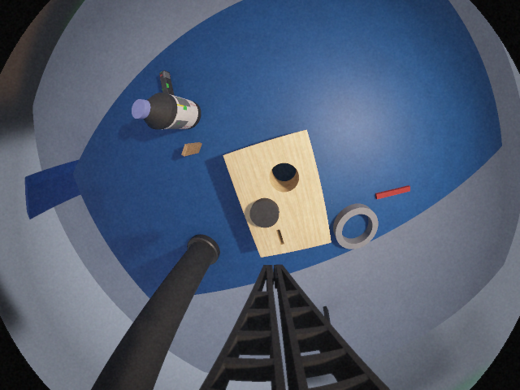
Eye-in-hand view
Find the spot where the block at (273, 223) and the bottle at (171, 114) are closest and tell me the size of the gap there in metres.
Approx. 0.104 m.
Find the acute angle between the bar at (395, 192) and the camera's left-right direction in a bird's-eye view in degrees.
Approx. 14°.
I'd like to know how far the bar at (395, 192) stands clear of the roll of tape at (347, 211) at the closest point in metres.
Approx. 0.026 m.
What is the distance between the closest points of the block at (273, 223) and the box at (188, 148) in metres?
Approx. 0.075 m.
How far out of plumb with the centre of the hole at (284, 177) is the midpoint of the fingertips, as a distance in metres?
Approx. 0.017 m.
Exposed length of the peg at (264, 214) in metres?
Approx. 0.015 m.
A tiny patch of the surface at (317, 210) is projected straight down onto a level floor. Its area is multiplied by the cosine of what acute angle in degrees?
Approx. 0°.
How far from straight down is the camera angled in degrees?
Approx. 20°.
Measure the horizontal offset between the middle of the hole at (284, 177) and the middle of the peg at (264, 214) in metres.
Approx. 0.068 m.
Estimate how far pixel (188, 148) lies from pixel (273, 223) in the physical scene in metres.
Approx. 0.207 m.
